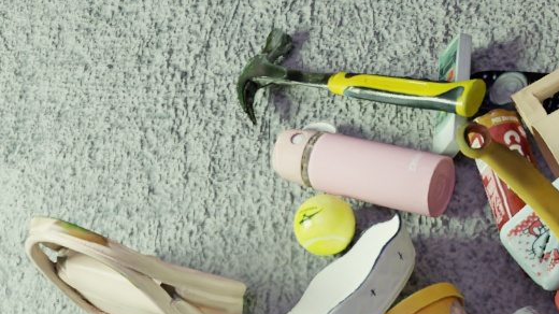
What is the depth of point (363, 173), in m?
1.028
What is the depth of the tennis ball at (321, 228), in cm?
104.9
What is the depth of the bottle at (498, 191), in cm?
98.1
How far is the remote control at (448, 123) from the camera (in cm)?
105.2
